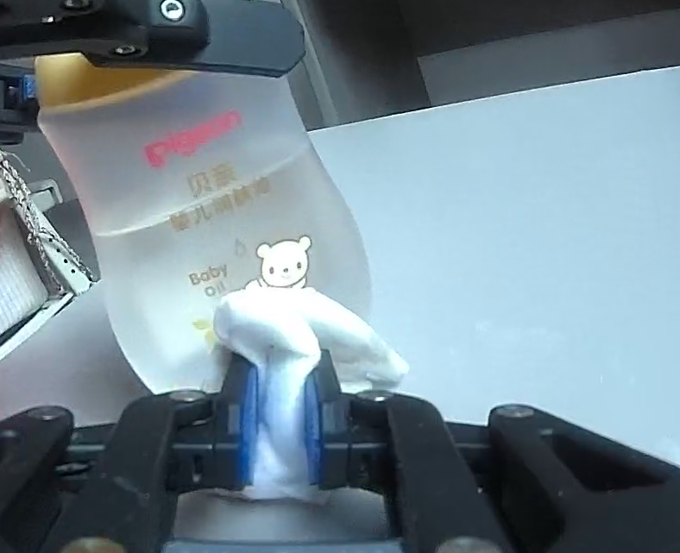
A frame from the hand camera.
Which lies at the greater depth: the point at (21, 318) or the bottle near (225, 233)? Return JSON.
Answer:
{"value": "point at (21, 318)"}
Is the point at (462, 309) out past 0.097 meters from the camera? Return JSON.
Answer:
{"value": true}
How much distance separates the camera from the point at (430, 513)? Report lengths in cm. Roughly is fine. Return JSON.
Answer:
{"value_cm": 7}
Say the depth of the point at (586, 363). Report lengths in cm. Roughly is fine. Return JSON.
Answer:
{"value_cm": 16}
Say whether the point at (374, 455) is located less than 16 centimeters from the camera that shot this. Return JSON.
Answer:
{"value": true}
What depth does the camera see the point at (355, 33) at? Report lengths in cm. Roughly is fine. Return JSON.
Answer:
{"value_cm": 138}
